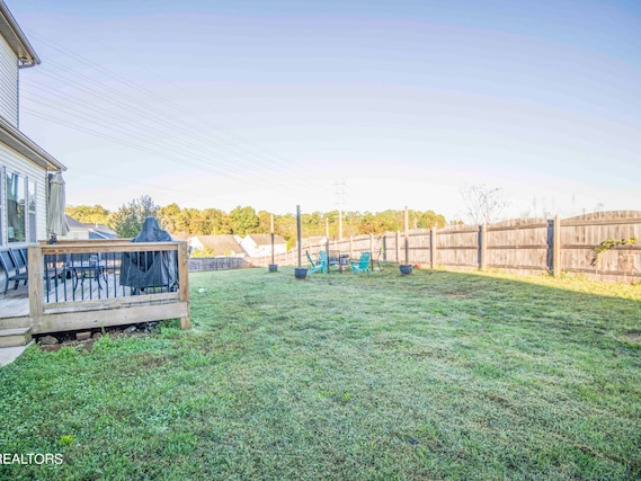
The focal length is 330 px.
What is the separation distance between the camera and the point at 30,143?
6145mm

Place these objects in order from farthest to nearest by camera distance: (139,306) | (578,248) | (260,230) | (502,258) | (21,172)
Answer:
(260,230), (502,258), (578,248), (21,172), (139,306)

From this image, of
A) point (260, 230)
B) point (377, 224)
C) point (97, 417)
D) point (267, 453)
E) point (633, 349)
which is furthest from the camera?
point (260, 230)

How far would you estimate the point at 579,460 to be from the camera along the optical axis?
74.0 inches

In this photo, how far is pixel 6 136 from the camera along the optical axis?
564 centimetres

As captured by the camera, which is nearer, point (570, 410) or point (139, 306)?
point (570, 410)

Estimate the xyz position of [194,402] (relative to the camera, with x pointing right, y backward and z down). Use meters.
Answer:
(-0.99, -2.61, 1.28)

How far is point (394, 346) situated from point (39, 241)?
8.14 m

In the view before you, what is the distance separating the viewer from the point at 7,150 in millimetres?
6198

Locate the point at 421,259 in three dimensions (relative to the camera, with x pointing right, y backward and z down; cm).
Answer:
(406, -1321, 77)

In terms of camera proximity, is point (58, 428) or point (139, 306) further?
point (139, 306)

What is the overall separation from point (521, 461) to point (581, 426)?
0.70 meters

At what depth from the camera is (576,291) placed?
279 inches

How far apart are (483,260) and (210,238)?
130 ft

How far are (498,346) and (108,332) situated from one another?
5.15 metres

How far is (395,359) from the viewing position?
11.6 feet

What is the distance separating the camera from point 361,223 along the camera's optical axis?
38383mm

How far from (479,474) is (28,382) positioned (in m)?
3.64

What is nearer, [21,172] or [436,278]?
[21,172]

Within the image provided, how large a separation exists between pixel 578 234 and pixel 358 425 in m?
8.90

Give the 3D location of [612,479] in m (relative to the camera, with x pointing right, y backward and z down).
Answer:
(1.53, -1.72, 1.25)

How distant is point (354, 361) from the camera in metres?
3.51

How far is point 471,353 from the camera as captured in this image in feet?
12.2
